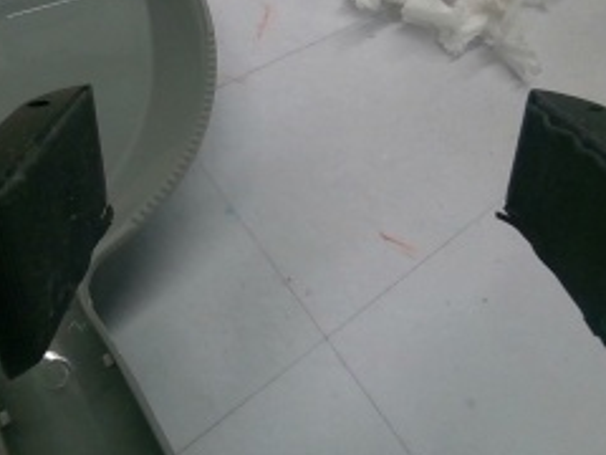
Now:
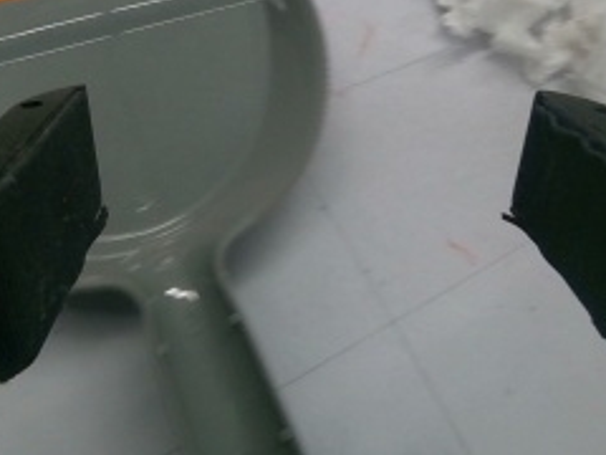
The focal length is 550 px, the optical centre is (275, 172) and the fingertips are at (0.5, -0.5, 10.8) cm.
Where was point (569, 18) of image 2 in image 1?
out of view
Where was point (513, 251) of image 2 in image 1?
[455, 237]
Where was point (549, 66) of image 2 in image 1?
[466, 33]
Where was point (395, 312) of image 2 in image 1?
[327, 325]
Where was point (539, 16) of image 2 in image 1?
out of view
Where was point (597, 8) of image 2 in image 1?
out of view
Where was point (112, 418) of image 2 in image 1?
out of view
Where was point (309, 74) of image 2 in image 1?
[197, 58]
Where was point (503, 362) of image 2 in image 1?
[461, 369]
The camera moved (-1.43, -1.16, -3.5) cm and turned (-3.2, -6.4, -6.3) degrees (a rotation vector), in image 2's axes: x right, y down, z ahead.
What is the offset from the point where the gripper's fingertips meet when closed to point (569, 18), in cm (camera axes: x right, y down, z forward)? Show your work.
In image 1: out of view, so can't triangulate
Depth by eye ≈ 26.0 cm
Right of the camera = (x − centre x) × depth ÷ focal length = (569 − 275) × 26.0 ÷ 550 = 13.9 cm
Down from the camera = (y − centre y) × depth ÷ focal length = (18 − 172) × 26.0 ÷ 550 = -7.3 cm
Offset = (right, down, depth) − fingertips = (13.9, -7.3, 26.0) − (0.5, -0.5, 10.8) = (13.4, -6.8, 15.2) cm
Between the fingers? no
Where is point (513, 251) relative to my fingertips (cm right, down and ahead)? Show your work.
In image 1: (455, 237)
Lens distortion: small
Corrected for the turn = (455, 237) rotated by (3.2, 6.4, 6.3) degrees = (517, 232)
Parallax in y = 232 − 251 = -19 px
Pixels from centre = 232 − 172 = 60 px
Depth = (focal length × move down − pixels from centre × move ahead) ÷ parallax = (550 × (-1.16) − 60 × (-3.5)) ÷ (-19) = (-638 − (-210)) ÷ (-19) = -428 ÷ (-19) = 22.5 cm
Right of the camera = (x − centre x) × depth ÷ focal length = (513 − 275) × 22.5 ÷ 550 = 9.7 cm
Down from the camera = (y − centre y) × depth ÷ focal length = (251 − 172) × 22.5 ÷ 550 = 3.2 cm
Offset = (right, down, depth) − fingertips = (9.7, 3.2, 22.5) − (0.5, -0.5, 10.8) = (9.2, 3.7, 11.7) cm
Between the fingers? no
